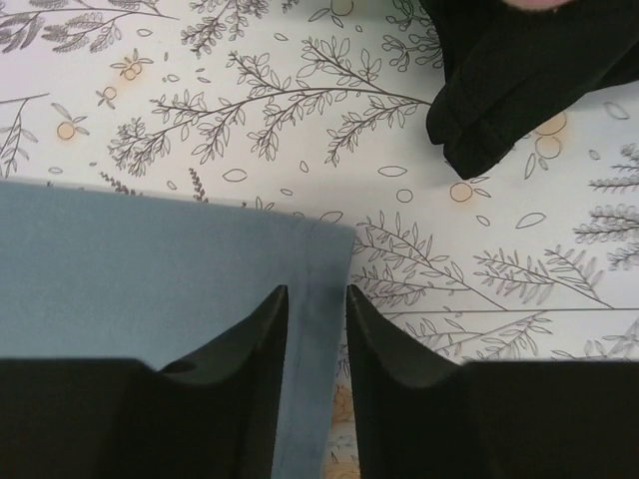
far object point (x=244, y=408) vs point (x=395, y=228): point (x=395, y=228)
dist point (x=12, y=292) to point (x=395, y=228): 183 mm
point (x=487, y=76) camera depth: 103 mm
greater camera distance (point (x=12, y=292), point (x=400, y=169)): point (x=12, y=292)
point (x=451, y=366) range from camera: 76 mm
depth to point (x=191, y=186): 172 mm
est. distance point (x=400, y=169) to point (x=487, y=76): 59 mm
